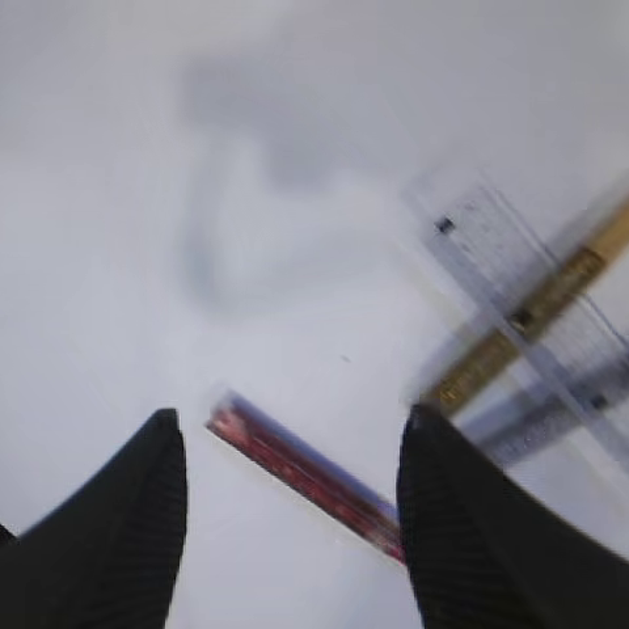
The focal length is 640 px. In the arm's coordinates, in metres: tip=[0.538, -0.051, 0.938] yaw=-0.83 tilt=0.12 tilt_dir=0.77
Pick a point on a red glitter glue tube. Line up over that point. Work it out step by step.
Red glitter glue tube: at (269, 444)
Going straight down, the gripper lands at: (284, 244)
Gap right in the picture ≈ -0.006 m
Gap up in the picture ≈ -0.082 m
Picture right, in the arm's axes = (cos(yaw), sin(yaw)) = (cos(-0.83), sin(-0.83)) = (0.675, -0.738)
Picture up, in the arm's axes = (-sin(yaw), cos(yaw)) = (0.738, 0.675)
Move = gap right × picture right + gap up × picture up = -0.006 × (0.675, -0.738) + (-0.082) × (0.738, 0.675) = (-0.065, -0.051) m
New position = tip + move = (0.538, -0.051) + (-0.065, -0.051) = (0.473, -0.102) m
Distance to move = √((-0.065)² + (-0.051)²) = 0.083 m
Already lined up (within 0.02 m)? 0.083 ≥ 0.02, so no
